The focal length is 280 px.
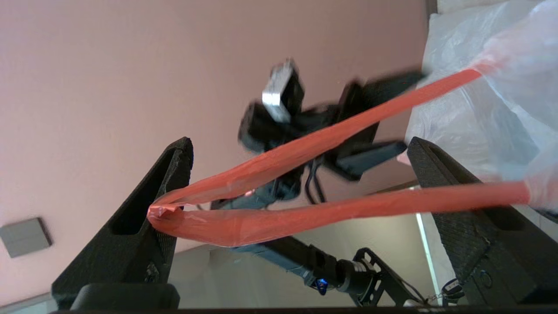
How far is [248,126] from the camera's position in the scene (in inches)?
13.28

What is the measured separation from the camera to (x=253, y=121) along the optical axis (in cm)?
33.8

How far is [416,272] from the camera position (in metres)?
1.25

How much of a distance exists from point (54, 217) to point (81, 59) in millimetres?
418

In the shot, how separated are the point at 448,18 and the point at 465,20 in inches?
3.25

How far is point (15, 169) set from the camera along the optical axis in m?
0.70

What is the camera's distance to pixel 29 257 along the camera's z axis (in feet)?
2.48

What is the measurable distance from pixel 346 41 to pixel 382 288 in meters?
0.70

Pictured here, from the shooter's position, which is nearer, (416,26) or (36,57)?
(36,57)

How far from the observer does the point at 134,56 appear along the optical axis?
2.335ft

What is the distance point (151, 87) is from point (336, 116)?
0.60 metres

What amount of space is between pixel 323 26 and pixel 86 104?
668mm

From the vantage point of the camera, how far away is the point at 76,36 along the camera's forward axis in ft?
2.21

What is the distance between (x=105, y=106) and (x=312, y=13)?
612mm

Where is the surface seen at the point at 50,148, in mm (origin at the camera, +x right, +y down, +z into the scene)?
(-583, -26, 711)

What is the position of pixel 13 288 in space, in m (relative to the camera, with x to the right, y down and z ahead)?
(-0.715, 0.351, 0.756)

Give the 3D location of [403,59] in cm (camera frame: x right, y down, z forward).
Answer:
(38.9, -30.9, 87.9)

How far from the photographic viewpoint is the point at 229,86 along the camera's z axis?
0.77m

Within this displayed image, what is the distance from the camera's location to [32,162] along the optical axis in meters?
0.71
